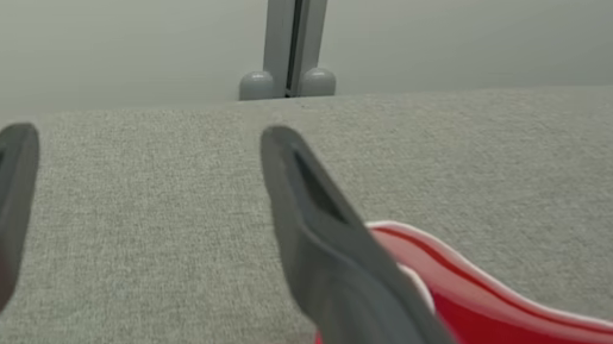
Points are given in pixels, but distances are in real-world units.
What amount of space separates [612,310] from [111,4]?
50.0 centimetres

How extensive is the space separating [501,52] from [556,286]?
1.720 ft

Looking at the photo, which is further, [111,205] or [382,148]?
[382,148]

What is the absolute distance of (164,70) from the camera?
0.636 meters

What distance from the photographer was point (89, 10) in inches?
22.43

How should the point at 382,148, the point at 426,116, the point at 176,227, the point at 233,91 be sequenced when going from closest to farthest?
the point at 176,227 → the point at 382,148 → the point at 426,116 → the point at 233,91

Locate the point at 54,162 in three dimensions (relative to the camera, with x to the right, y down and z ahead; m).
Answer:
(-0.138, -0.004, 0.303)

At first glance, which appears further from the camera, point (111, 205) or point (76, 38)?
point (76, 38)

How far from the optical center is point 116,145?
0.322 metres

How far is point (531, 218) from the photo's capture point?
0.294m

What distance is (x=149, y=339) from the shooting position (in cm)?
21.4

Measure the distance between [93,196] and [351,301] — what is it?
9.06 inches

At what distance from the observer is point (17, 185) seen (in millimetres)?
81

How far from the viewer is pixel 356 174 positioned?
31.4cm

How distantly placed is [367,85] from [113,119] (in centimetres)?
42.1

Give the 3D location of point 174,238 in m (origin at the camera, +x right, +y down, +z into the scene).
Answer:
(-0.058, 0.030, 0.259)

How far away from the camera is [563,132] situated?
1.214ft

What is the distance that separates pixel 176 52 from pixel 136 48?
0.150 feet

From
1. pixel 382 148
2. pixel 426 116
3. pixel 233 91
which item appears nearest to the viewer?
pixel 382 148

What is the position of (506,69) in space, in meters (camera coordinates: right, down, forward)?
(0.232, -0.125, 0.751)

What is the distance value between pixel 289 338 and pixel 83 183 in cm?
13.5

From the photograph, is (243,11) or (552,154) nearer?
(552,154)

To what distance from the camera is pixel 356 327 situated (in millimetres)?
76
